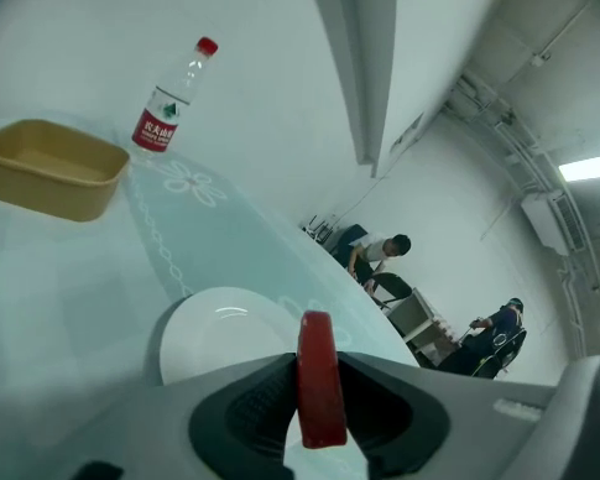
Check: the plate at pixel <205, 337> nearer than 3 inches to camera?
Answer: nope
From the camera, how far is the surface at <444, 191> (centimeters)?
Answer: 248.3 centimeters
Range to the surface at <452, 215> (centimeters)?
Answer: 248.7 centimeters
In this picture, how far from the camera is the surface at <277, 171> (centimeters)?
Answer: 101.3 centimeters
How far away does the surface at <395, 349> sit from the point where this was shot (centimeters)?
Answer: 37.4 centimeters
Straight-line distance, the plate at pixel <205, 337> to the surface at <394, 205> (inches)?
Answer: 120.9 inches
